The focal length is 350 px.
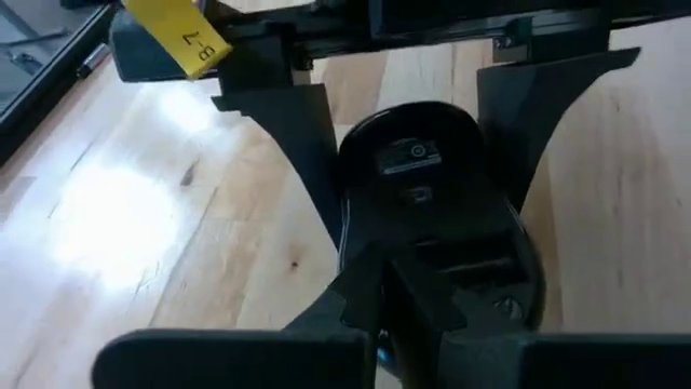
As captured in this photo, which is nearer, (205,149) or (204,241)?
(204,241)

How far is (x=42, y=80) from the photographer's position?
32.3 centimetres

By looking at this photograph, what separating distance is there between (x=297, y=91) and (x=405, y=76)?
0.403ft

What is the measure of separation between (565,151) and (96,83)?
0.389 metres

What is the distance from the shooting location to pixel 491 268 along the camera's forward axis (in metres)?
0.111

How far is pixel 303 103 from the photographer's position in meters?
0.115

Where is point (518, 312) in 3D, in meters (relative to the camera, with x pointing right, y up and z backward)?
(0.051, -0.034, -0.104)

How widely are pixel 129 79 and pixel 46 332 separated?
0.160 metres

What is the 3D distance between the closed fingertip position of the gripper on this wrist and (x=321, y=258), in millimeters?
59

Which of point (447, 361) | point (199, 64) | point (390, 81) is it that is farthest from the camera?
point (390, 81)

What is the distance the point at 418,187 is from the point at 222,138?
153mm

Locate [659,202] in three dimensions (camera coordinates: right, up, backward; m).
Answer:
(0.122, -0.002, -0.136)

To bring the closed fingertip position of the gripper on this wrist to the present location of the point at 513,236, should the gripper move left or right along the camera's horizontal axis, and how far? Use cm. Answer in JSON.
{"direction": "right", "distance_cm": 4.4}

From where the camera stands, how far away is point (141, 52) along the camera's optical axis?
10.4 centimetres

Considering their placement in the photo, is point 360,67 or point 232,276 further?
point 360,67

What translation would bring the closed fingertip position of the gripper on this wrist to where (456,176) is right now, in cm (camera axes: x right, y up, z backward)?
(2.9, 2.7, -1.8)

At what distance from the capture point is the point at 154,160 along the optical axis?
239 millimetres

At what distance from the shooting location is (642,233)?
131 millimetres

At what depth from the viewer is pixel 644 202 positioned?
0.451 ft

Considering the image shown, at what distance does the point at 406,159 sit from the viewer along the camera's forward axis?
13.5cm

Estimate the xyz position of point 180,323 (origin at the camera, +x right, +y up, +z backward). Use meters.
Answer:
(-0.079, -0.059, -0.164)

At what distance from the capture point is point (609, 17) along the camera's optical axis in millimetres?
105

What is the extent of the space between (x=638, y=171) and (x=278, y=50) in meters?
0.152

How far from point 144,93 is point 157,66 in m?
0.224

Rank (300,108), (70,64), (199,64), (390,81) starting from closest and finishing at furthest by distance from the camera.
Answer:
(199,64) → (300,108) → (390,81) → (70,64)

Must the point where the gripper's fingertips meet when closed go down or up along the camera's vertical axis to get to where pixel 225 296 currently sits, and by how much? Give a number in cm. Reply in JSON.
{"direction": "down", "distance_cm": 2.8}

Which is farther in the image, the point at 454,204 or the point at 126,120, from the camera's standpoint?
the point at 126,120
